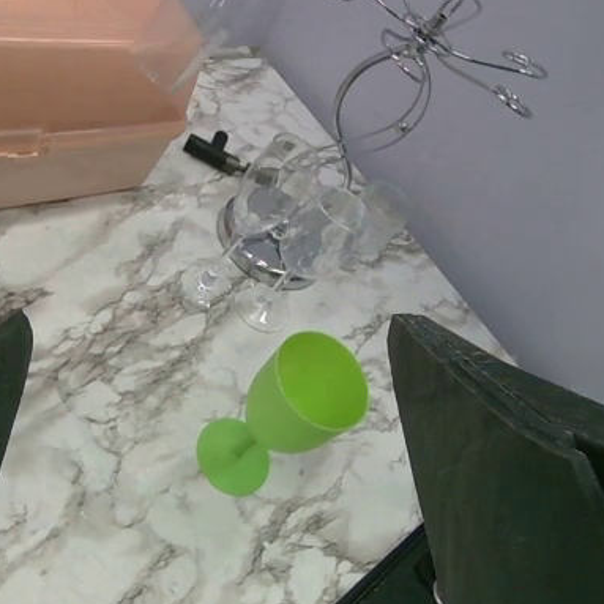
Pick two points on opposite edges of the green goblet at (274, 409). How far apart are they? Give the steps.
True size ≈ 6.6 cm
Edges: (254, 378), (302, 451)
Size in the image = √((302 - 254)² + (451 - 378)²) = 87 px
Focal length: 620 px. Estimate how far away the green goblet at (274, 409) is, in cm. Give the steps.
Distance from the camera = focal length · true size / size in the image = 620 · 6.6 / 87 = 47.0 cm
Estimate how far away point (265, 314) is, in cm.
71.3
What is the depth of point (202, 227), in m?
0.755
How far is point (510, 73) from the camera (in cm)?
80.2
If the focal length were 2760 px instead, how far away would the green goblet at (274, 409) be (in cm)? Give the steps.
Distance from the camera = focal length · true size / size in the image = 2760 · 6.6 / 87 = 209.4 cm
